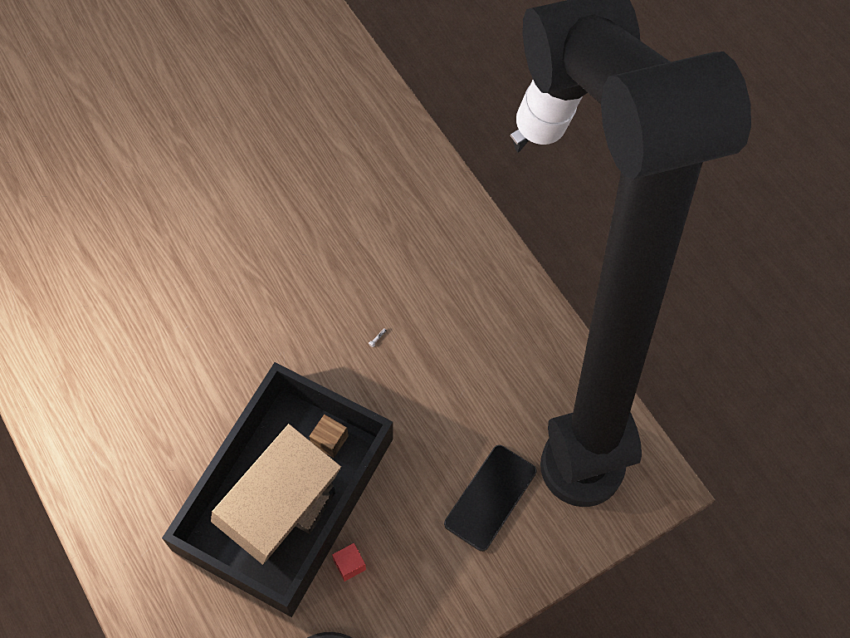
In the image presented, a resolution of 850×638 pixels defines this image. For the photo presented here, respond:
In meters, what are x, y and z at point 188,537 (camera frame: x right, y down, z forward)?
(-0.343, 0.316, 1.570)

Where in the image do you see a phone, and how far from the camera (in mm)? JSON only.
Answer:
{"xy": [490, 498], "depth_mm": 1601}

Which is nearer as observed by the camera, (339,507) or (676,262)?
(339,507)

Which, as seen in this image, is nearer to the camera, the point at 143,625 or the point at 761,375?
the point at 143,625

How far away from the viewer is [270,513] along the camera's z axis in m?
1.463

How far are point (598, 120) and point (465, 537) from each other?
1.619 metres

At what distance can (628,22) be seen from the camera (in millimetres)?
1168

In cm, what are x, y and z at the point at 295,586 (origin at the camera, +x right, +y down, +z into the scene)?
(-17.6, 36.2, 147.2)

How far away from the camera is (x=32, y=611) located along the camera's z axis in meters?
2.310

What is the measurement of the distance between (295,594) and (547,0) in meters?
2.107

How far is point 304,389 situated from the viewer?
1619mm

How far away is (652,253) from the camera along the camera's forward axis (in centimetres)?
110.1

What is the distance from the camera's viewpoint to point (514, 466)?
162.3 centimetres

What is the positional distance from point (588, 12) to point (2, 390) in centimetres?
105.9

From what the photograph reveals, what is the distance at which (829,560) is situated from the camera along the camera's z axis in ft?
7.860

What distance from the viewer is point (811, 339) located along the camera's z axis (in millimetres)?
2629

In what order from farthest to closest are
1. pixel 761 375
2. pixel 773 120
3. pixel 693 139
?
1. pixel 773 120
2. pixel 761 375
3. pixel 693 139

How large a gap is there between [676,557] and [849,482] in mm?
450
